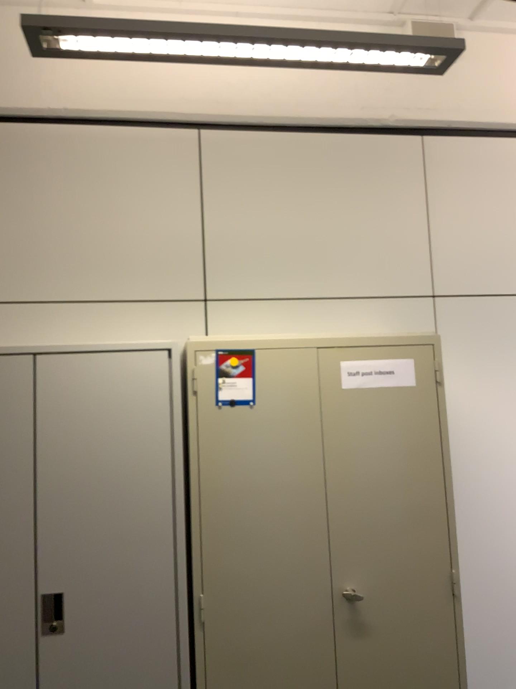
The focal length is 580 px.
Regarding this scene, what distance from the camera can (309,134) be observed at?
283 centimetres

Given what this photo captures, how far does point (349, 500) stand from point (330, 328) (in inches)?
32.3

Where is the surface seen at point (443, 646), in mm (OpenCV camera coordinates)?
(688, 1138, 2129)

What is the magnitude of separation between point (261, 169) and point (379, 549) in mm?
1768

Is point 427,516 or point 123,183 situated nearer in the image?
point 427,516

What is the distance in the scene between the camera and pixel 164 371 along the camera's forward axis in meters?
2.08

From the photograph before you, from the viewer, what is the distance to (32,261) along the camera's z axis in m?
2.56

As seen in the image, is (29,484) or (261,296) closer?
(29,484)

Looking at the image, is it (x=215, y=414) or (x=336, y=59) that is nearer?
(x=336, y=59)

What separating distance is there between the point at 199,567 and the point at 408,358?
3.61 feet

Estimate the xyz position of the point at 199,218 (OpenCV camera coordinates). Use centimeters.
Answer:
(-27, -56, 270)

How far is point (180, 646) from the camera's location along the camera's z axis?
1.97 m

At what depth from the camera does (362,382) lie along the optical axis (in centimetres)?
221

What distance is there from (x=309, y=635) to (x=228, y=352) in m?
1.05

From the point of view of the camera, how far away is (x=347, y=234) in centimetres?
281

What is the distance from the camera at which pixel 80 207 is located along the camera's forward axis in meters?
2.62

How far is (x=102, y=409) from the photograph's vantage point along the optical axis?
203 centimetres

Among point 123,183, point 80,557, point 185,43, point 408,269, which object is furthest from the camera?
point 408,269

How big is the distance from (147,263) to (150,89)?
32.6 inches

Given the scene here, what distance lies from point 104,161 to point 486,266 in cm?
193

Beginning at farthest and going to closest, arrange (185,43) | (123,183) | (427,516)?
(123,183), (427,516), (185,43)

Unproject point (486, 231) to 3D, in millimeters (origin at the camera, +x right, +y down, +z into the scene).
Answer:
(1168, -536, 2936)

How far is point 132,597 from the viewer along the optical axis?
196 centimetres
